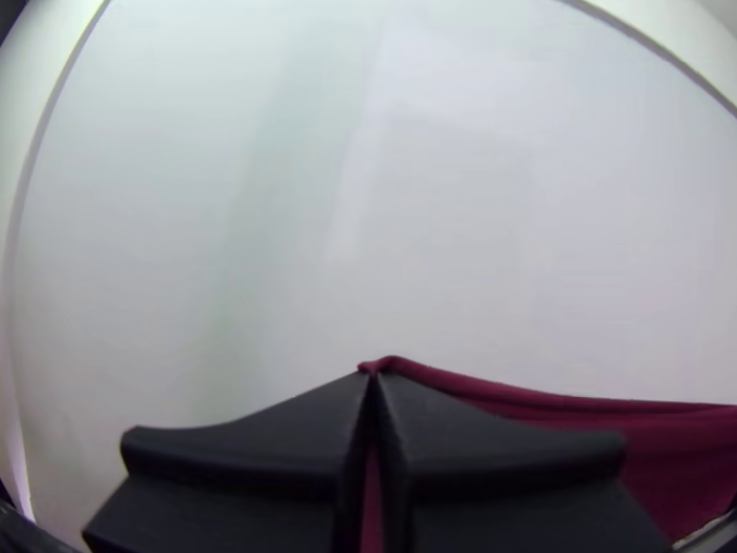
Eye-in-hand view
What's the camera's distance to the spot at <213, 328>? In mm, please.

461 mm

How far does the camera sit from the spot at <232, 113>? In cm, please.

47 cm

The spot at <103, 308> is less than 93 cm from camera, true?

Yes

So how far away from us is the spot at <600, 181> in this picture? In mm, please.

468 mm

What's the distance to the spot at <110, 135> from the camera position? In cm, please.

46 cm

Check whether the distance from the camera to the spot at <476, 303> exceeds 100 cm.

No

